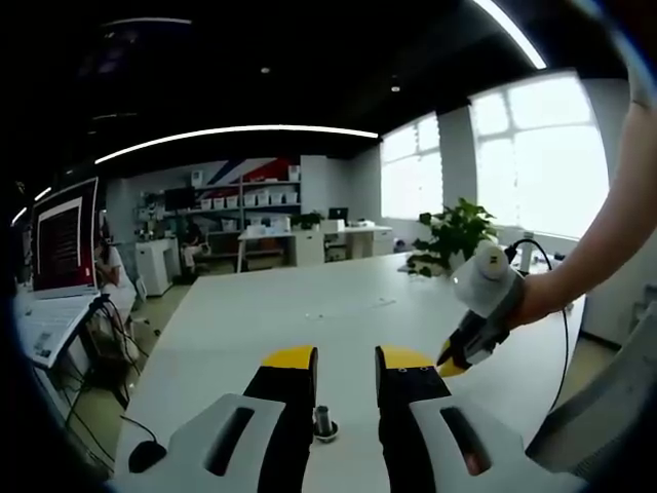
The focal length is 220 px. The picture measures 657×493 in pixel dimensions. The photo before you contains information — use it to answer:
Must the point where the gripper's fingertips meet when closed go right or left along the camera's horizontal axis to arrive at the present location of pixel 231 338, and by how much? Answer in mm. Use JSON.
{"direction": "left", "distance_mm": 280}

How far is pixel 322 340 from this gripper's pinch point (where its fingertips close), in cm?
40.1

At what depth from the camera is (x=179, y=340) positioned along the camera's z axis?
417mm

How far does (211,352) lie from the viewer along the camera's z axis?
0.40 m

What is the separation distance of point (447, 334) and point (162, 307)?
10.708ft

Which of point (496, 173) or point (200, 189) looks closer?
point (496, 173)

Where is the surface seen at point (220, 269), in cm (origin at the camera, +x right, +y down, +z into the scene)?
(-253.6, 38.4, 398.0)

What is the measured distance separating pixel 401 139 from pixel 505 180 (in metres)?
2.51

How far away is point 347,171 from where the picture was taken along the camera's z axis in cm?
609.3

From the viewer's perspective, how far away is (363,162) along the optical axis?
5.37m

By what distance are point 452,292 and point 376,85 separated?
339.7 cm

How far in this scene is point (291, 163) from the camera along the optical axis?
564.2 centimetres

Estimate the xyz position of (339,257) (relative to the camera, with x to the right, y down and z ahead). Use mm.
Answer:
(-77, 134, 4661)

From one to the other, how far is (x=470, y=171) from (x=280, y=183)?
4627 mm

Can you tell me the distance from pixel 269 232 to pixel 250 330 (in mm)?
2882

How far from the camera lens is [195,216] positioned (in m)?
4.83

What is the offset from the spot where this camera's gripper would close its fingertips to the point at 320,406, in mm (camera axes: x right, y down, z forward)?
(-25, 143, 96)

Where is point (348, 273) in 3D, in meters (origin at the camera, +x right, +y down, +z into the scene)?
(0.027, 0.109, 1.044)

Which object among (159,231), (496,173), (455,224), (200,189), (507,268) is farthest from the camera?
(200,189)

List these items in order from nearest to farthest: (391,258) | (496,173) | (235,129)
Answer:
(391,258) < (496,173) < (235,129)

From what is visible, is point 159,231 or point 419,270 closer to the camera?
point 419,270

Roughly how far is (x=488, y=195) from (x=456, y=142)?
96.7 cm

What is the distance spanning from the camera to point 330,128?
12.523 feet

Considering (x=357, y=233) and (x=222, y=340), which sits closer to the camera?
(x=222, y=340)

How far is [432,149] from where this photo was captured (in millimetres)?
3200

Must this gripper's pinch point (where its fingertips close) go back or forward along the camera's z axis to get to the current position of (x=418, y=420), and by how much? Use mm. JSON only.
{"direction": "back", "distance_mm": 75}

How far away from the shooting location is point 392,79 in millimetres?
2298
